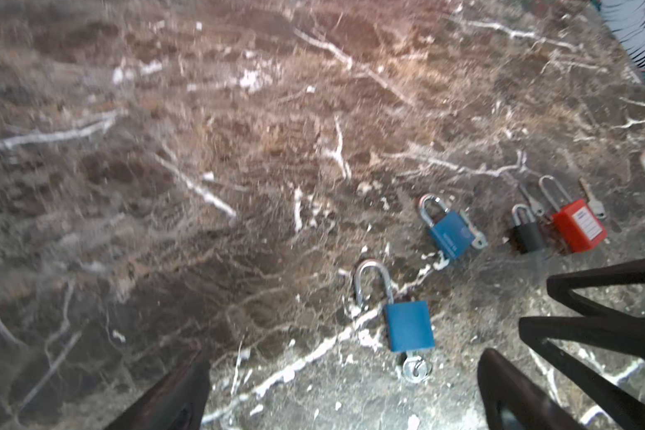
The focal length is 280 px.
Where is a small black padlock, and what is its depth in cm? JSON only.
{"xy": [527, 235], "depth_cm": 29.7}
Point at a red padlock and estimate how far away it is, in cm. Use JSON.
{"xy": [582, 229], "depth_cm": 30.5}
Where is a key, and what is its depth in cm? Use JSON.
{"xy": [596, 205], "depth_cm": 35.3}
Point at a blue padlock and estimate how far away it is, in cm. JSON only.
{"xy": [455, 233], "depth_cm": 27.0}
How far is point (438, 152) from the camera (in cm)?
32.3
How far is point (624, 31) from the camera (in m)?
0.60
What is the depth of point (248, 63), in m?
0.30
